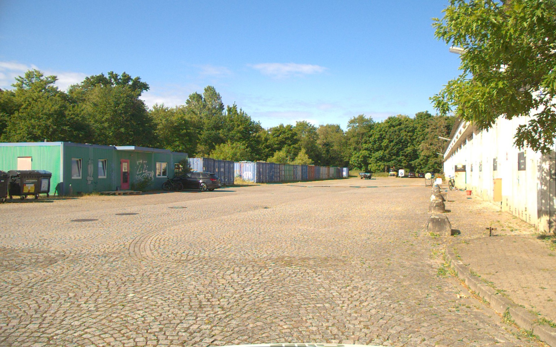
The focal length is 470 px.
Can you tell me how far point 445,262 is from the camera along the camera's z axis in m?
7.84

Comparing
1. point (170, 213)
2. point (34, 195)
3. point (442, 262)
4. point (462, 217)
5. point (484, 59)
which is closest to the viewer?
point (484, 59)

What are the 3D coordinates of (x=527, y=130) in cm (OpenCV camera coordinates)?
(396, -62, 757)

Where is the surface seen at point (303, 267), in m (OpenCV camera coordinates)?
(0.32, 1.48, 7.45)

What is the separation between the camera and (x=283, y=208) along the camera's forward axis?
2041 centimetres

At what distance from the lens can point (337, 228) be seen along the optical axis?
39.6ft

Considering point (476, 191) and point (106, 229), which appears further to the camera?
point (476, 191)

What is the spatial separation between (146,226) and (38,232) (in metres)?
2.79

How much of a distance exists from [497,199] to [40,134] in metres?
47.7

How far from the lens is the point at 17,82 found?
7851 centimetres

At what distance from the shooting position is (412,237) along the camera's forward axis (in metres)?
10.4

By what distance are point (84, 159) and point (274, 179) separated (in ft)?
125

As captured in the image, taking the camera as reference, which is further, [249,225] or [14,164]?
[14,164]

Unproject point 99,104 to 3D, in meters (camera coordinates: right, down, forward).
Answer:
(-26.82, -9.24, 68.35)

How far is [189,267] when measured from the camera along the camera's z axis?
7.64 metres

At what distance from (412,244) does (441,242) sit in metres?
0.70

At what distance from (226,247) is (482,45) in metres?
5.98

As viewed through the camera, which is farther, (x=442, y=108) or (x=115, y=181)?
(x=115, y=181)

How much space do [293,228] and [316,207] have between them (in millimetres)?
7697

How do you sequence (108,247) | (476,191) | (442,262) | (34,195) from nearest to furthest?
1. (442,262)
2. (108,247)
3. (34,195)
4. (476,191)

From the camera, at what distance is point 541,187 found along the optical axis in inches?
392

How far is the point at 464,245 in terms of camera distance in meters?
8.61

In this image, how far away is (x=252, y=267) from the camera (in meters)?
7.47
